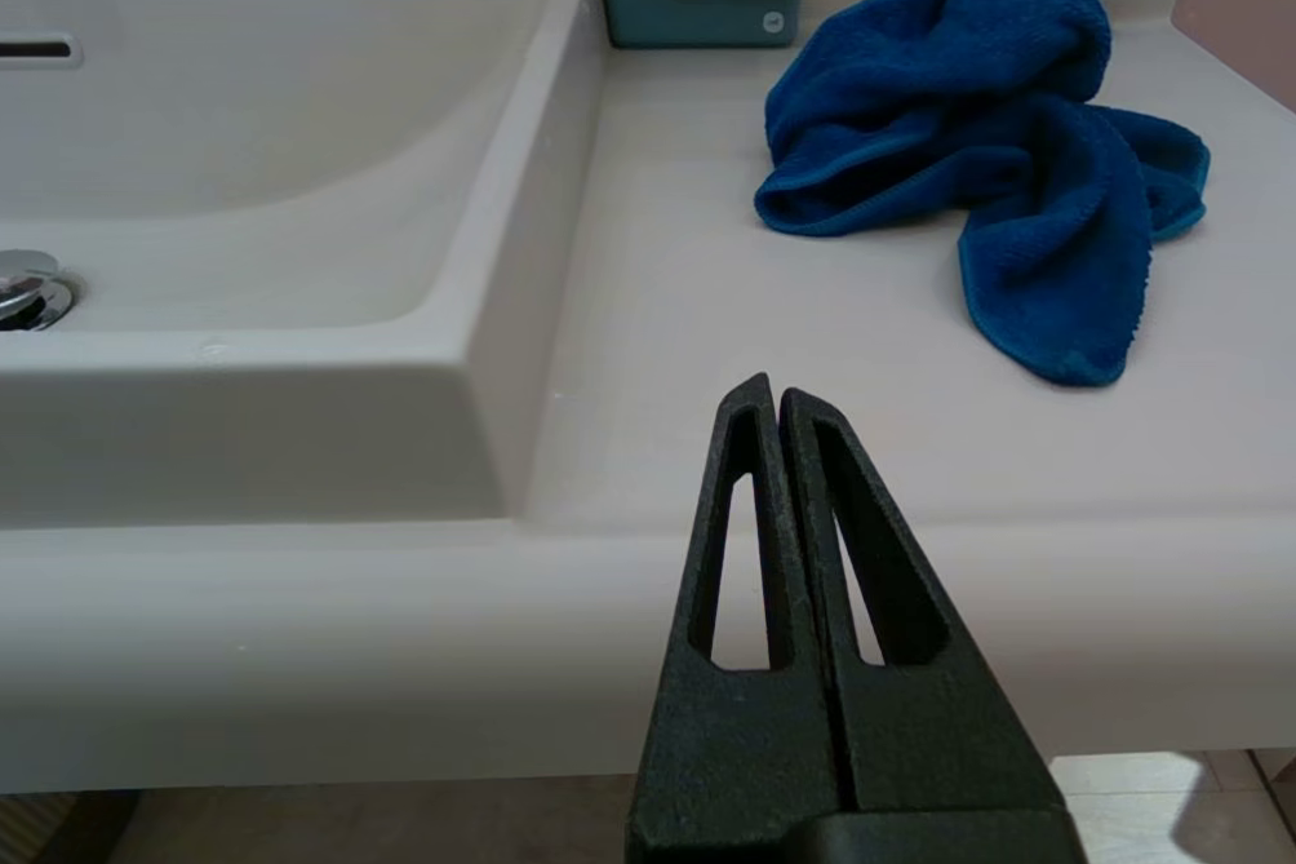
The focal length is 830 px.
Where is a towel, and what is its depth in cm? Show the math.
Pixel: (992, 142)
Edges: (810, 35), (1177, 237)
Size in pixels = √((1177 − 810)² + (237 − 35)²) = 419 px
Actual size ≈ 17.8 cm
Distance = focal length × actual size / size in pixels = 830 × 17.8 / 419 = 35.3 cm
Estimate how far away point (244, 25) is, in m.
0.432
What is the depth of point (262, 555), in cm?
21.8
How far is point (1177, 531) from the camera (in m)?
0.226
